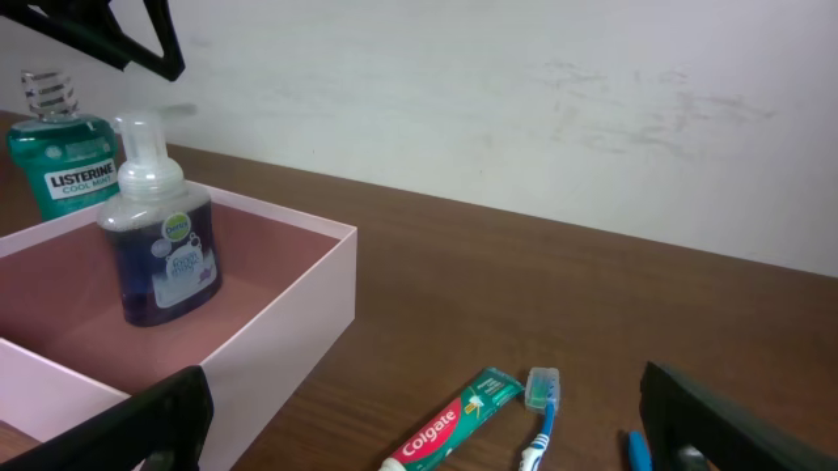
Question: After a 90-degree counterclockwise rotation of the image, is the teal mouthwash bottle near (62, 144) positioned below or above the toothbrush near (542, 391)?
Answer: below

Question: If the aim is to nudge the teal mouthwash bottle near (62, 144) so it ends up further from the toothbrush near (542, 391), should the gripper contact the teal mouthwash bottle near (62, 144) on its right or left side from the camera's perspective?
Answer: right

